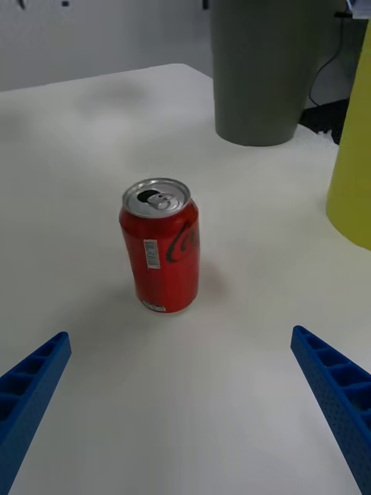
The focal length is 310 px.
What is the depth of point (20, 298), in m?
0.323
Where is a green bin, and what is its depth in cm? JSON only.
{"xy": [356, 155], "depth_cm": 33.5}
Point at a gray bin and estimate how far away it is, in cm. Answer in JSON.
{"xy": [259, 70], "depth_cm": 48.2}
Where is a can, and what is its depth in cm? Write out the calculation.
Location: (161, 247)
Endpoints: (126, 246), (199, 244)
Apparent size = √((199 - 126)² + (246 - 244)²) = 73 px
Real size ≈ 6.2 cm
Distance = focal length × real size / apparent size = 310 × 6.2 / 73 = 26.3 cm
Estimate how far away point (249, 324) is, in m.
0.301
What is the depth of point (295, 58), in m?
0.460
